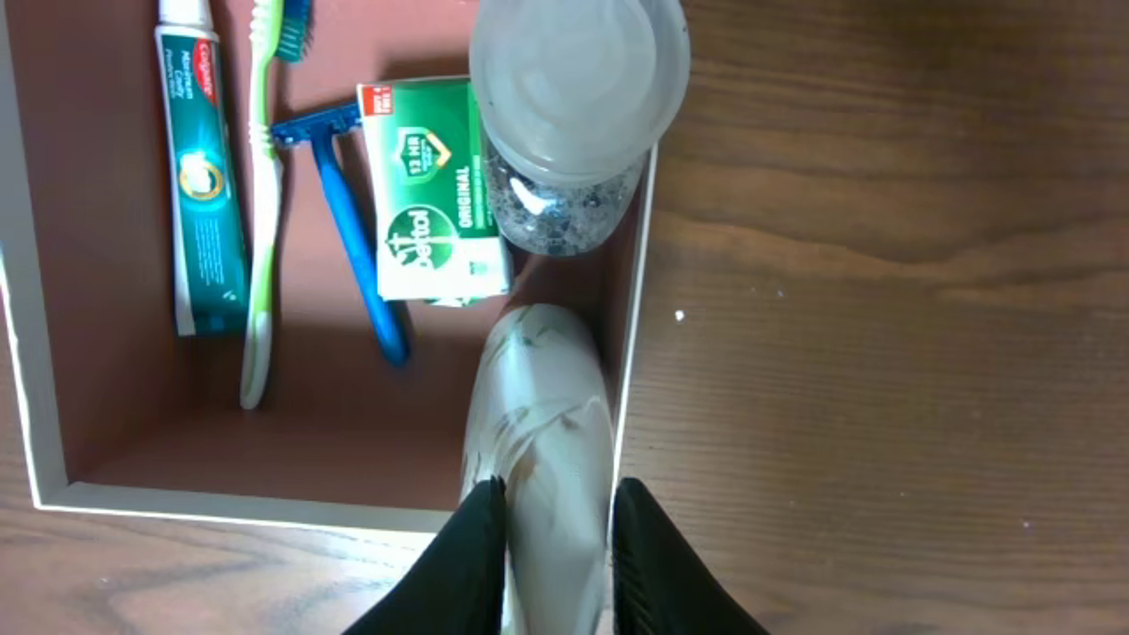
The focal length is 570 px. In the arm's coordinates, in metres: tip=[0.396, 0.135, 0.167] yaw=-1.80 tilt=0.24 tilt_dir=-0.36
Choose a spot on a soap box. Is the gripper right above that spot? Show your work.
Soap box: pixel (441, 246)
Spot straight below the gripper: (548, 317)
Error right in the image ≈ -0.043 m
Error up in the image ≈ 0.035 m
Image right, in the arm's axes = (cos(yaw), sin(yaw)) = (cos(-1.80), sin(-1.80)) = (-0.227, -0.974)
Image up, in the arm's axes = (-sin(yaw), cos(yaw)) = (0.974, -0.227)
Move = error right × image right + error up × image up = -0.043 × (-0.227, -0.974) + 0.035 × (0.974, -0.227) = (0.044, 0.034) m
New position = tip + move = (0.396, 0.135) + (0.044, 0.034) = (0.440, 0.169) m
Distance to move = √(0.044² + 0.034²) = 0.056 m
Lined up (within 0.02 m)? 0.056 ≥ 0.02, so no
